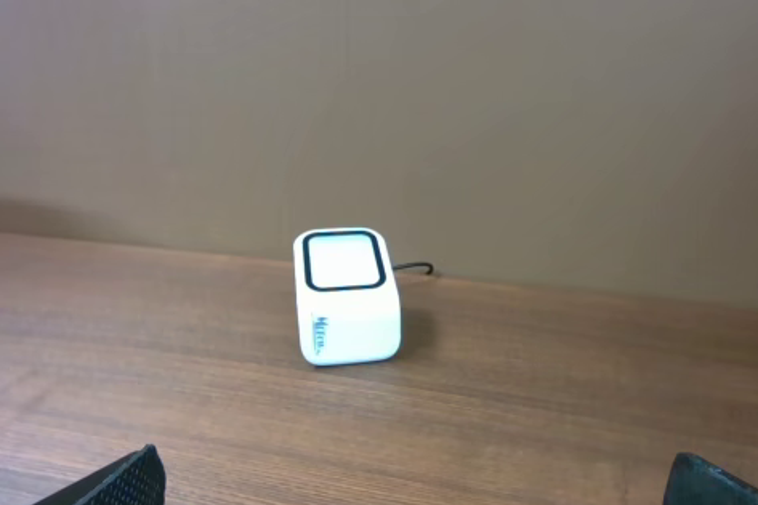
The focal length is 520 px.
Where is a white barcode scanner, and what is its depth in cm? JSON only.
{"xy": [346, 290], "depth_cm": 46.5}
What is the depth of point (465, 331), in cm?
53.3
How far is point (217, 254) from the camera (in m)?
0.705
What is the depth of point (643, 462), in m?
0.366
